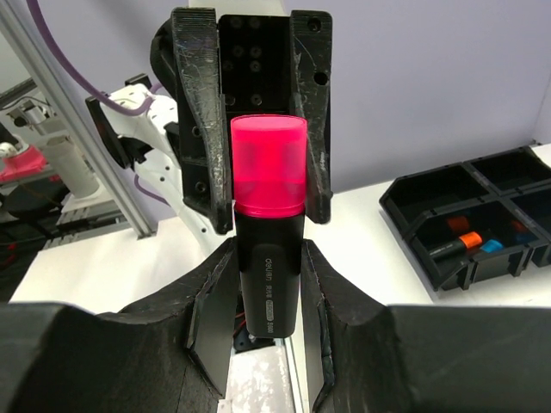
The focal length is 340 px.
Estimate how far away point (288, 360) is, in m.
0.527
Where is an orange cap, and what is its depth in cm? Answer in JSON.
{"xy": [471, 240], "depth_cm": 60.7}
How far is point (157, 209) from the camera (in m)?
0.832
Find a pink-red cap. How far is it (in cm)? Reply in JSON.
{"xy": [269, 142], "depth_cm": 11.2}
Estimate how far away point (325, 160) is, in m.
0.140
